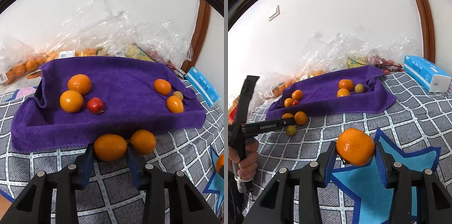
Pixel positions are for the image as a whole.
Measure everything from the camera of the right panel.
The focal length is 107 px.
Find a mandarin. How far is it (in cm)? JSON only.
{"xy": [355, 146], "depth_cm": 9.7}
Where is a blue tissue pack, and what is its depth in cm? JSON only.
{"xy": [426, 72], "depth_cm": 21.2}
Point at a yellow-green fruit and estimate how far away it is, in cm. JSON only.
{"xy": [291, 130], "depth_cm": 20.1}
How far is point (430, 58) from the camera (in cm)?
40.8
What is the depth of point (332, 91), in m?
0.315
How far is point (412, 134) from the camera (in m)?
0.148
